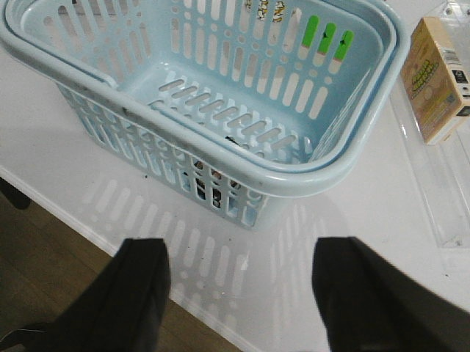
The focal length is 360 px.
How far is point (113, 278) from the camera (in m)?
0.089
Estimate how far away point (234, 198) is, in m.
0.333
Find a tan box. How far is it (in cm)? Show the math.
Pixel: (435, 76)
Opposite edges: (406, 89), (464, 69)
Size in the image = sqrt((464 - 406)^2 + (89 - 69)^2) = 61 px
Physical size: about 8.4 cm
Depth = focal length * physical size / size in the image = 360 * 8.4 / 61 = 49.6 cm
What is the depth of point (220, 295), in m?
0.372
